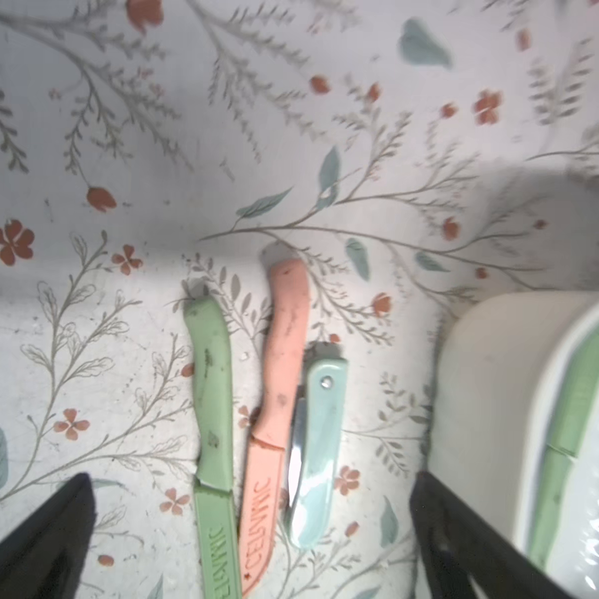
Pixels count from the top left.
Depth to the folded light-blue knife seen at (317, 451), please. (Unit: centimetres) 16.9
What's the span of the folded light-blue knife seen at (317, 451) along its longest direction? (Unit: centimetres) 10.2
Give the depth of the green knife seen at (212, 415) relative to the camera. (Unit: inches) 6.0
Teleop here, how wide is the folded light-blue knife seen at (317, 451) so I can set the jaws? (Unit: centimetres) 2.4
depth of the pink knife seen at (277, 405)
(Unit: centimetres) 16.2
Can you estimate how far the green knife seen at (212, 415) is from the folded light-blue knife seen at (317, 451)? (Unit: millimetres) 58
